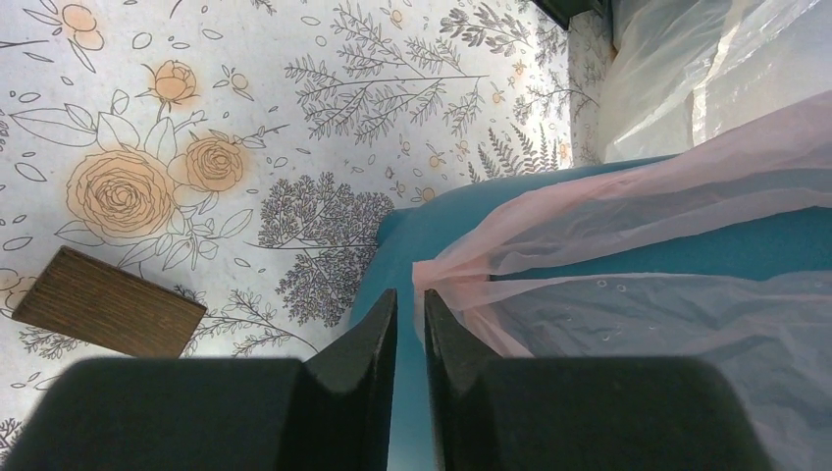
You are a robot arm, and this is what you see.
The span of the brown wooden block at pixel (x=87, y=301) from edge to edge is 3.0 centimeters.
